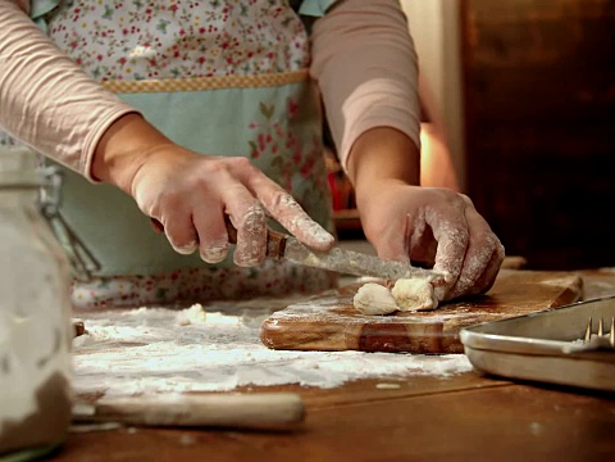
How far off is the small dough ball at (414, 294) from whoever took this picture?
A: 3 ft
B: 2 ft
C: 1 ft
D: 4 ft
D
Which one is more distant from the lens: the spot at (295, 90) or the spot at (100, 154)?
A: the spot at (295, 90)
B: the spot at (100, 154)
A
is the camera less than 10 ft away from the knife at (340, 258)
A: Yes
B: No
A
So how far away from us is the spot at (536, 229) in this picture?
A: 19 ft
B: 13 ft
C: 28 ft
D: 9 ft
B
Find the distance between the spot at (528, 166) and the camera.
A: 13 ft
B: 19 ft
A
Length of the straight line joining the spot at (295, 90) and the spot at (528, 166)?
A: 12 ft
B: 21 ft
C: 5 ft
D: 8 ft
D
